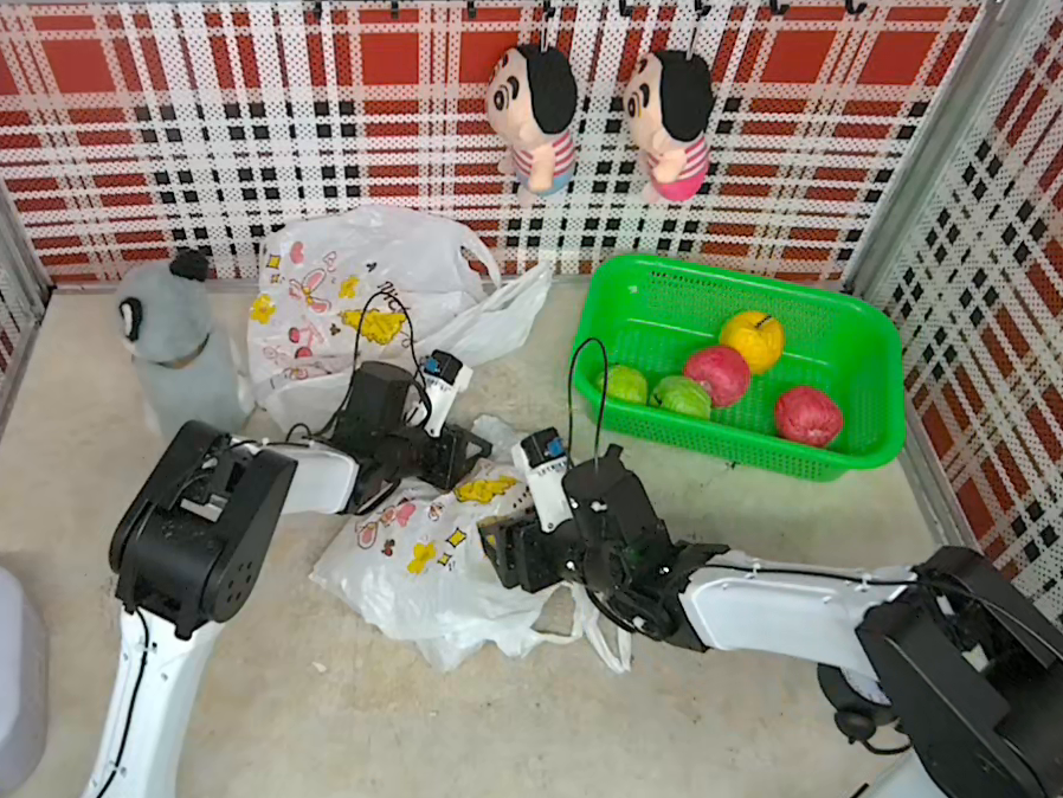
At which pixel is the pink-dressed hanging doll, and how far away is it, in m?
(669, 101), 0.940 m
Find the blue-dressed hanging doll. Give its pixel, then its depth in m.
(533, 92), 0.925 m
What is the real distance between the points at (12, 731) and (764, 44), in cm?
104.9
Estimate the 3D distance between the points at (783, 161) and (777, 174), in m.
0.023
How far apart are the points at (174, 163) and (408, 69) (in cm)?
33.5
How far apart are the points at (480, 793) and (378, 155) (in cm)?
75.4
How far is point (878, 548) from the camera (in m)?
0.980
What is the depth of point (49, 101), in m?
1.045
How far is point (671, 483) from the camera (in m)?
1.034
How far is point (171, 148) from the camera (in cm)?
110.9
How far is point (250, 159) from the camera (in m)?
1.128
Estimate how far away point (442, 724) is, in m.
0.857
